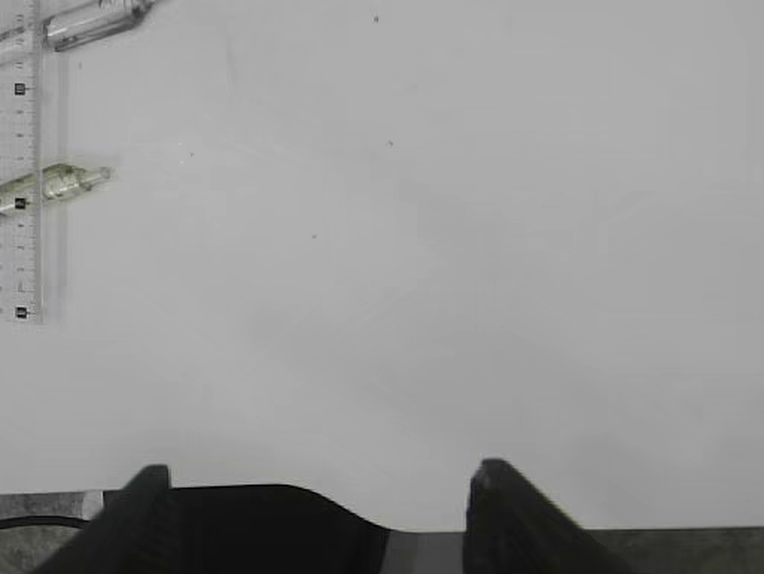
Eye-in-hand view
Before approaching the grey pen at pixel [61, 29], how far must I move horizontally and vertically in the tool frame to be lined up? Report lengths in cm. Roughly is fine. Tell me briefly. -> Shift 11cm to the left and 6cm up.
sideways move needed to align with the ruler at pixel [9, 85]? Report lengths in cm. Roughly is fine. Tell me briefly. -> 13cm to the left, more or less.
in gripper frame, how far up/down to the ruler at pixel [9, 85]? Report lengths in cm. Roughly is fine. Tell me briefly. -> Move 4cm up.
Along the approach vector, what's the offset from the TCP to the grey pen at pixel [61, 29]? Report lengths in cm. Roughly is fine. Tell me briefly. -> 25cm more.
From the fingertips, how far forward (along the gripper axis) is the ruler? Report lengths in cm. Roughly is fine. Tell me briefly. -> 25cm more.
